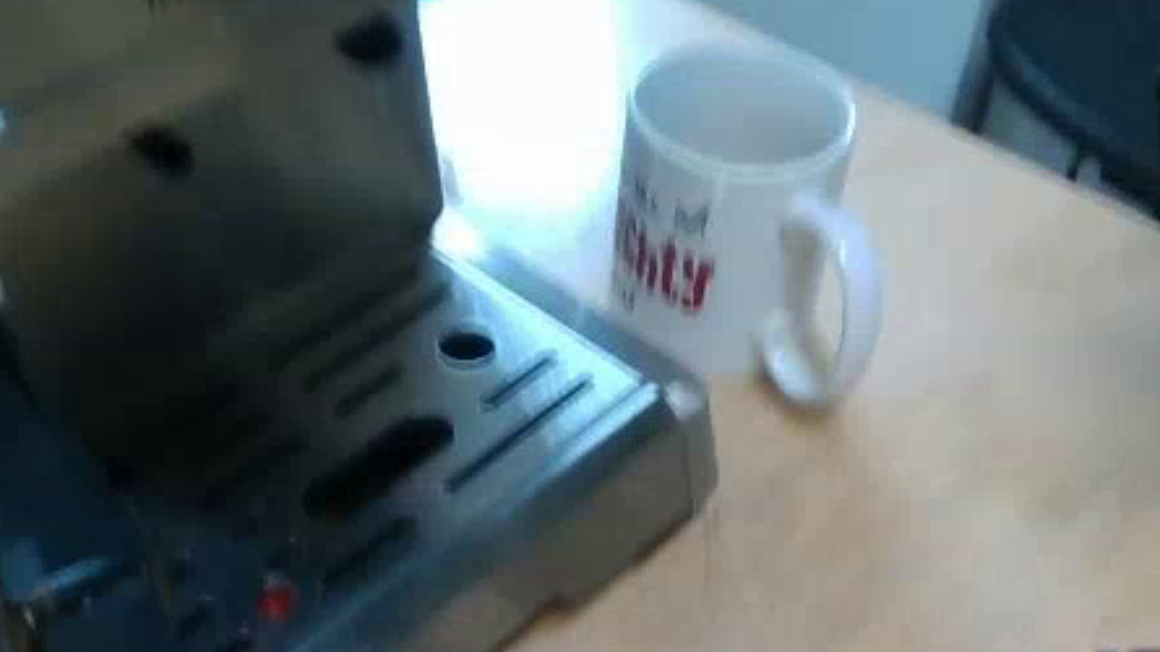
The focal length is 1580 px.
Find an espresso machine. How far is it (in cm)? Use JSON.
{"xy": [108, 395], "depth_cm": 47.3}
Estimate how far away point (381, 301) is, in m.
0.523
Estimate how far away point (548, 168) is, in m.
0.675
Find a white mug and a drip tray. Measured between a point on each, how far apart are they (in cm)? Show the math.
White mug: at (733, 225), depth ≈ 52.8 cm
Drip tray: at (420, 465), depth ≈ 47.0 cm
Difference across the image ≈ 12.7 cm
Depth difference = 52.8 - 47.0 = 5.8 cm
Straight-line distance = √(difference across the image² + depth difference²) = √(12.7² + 5.8²) = 14.0 cm
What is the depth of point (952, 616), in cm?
51.2
